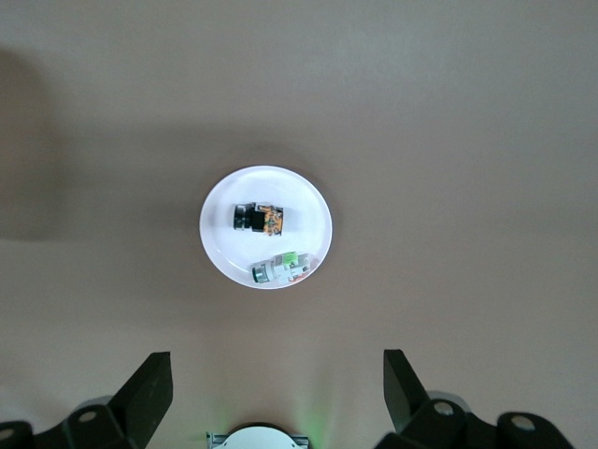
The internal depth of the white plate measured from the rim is 1.3 centimeters.
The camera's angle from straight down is 20°.
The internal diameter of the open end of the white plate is 17.5 centimeters.
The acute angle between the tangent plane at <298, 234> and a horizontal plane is 3°.
